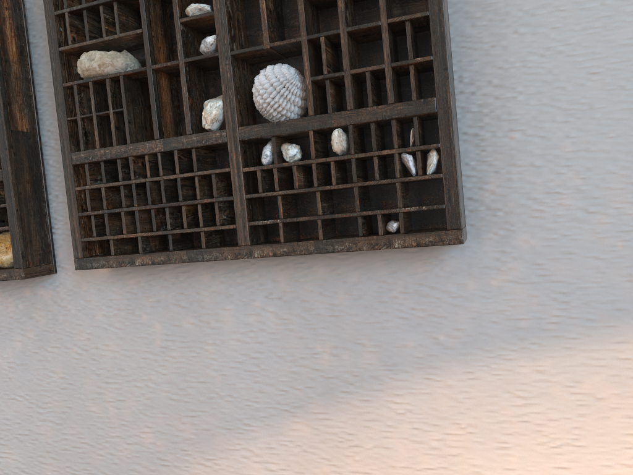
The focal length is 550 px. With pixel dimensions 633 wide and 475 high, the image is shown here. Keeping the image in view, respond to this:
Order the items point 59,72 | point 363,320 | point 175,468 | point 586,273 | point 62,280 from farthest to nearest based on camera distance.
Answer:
point 62,280, point 175,468, point 59,72, point 363,320, point 586,273

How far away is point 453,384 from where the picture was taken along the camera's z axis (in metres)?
0.59

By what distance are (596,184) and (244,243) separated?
366mm

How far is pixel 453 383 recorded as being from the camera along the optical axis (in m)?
0.59

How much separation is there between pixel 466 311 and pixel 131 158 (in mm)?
416

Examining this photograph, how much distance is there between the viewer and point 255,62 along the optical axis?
0.63 m

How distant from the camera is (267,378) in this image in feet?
2.17

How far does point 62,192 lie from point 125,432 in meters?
0.33

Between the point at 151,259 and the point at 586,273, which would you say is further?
the point at 151,259

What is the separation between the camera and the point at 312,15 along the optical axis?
59 centimetres

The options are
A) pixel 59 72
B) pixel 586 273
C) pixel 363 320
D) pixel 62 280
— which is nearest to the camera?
pixel 586 273

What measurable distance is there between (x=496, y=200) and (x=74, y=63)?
1.75 ft

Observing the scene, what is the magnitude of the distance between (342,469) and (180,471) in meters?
0.22

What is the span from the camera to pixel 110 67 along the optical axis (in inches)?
25.2

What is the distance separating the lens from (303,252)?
58 centimetres

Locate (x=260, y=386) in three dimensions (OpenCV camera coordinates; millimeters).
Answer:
(-68, 185, 665)

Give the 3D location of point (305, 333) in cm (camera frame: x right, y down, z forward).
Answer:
(-1, 12, 64)

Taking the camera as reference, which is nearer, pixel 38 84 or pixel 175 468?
pixel 175 468

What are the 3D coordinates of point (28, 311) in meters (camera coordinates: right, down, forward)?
(-0.41, 0.11, 0.78)

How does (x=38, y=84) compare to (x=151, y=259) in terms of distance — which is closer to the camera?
(x=151, y=259)

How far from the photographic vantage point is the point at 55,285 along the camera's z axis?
76 cm

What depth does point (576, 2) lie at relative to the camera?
54cm

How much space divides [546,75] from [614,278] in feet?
0.70
